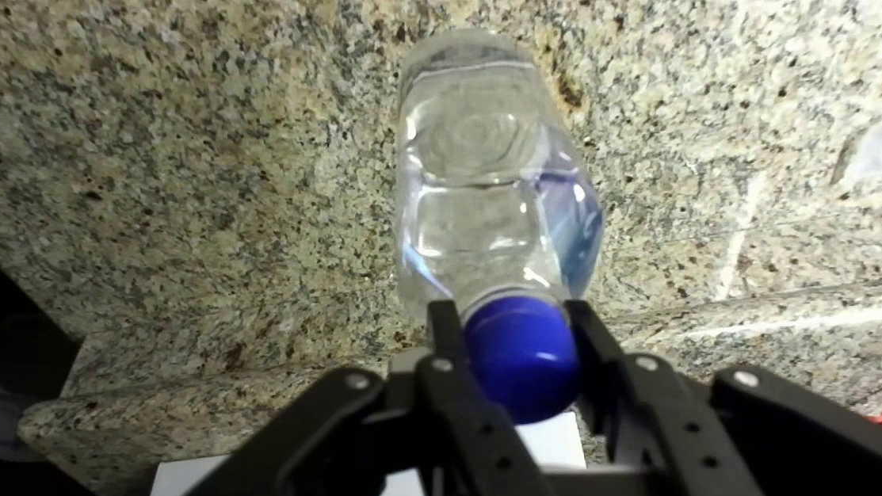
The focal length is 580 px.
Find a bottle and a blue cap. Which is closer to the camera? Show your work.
Bottle: at (498, 223), depth ~ 17.6 cm
Blue cap: at (520, 343), depth ~ 14.3 cm
Depths: 14.3 < 17.6
Answer: blue cap
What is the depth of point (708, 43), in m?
0.395
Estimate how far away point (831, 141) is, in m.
0.454
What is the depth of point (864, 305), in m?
0.434
